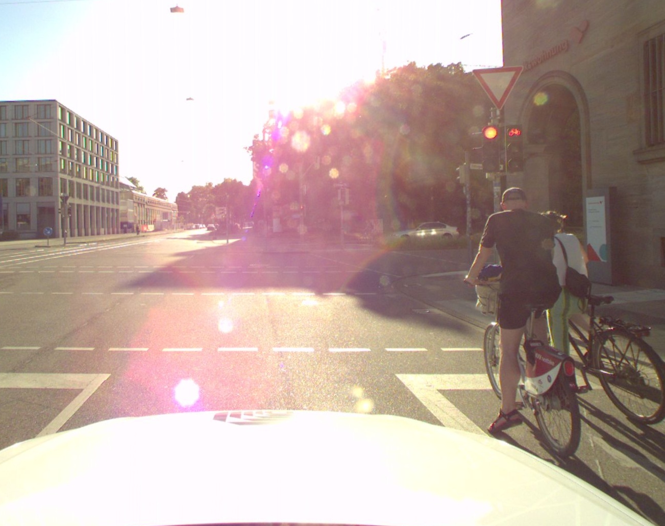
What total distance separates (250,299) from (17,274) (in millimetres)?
9188

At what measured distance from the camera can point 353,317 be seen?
8.74 meters

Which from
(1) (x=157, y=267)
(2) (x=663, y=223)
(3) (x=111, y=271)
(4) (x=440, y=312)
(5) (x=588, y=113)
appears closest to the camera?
(4) (x=440, y=312)

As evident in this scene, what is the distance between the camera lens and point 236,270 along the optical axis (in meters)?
16.9

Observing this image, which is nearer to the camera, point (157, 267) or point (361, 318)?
point (361, 318)

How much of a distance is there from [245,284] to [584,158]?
840 cm

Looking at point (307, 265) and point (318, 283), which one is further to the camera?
point (307, 265)

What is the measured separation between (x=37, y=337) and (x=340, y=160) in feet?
127

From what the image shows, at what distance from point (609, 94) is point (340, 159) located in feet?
109

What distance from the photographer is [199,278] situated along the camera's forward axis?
46.3 ft

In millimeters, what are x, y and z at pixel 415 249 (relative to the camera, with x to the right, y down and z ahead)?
(3762, -686, 25188)

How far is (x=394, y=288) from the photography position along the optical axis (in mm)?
12548

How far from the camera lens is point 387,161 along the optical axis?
42574 mm

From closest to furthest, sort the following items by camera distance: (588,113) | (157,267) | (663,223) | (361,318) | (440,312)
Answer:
(361,318)
(440,312)
(663,223)
(588,113)
(157,267)

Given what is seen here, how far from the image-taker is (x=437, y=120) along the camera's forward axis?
42.7 metres

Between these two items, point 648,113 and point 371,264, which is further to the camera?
point 371,264

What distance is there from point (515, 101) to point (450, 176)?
30.1 meters

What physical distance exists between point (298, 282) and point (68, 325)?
7077 mm

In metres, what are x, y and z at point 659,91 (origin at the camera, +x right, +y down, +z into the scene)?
(5.79, -3.13, 9.99)

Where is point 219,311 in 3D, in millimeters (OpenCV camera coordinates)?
(-2125, 876, 8895)

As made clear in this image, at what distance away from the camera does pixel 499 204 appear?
4.33 m

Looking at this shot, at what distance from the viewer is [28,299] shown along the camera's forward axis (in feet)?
32.0

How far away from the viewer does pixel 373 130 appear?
4765 centimetres
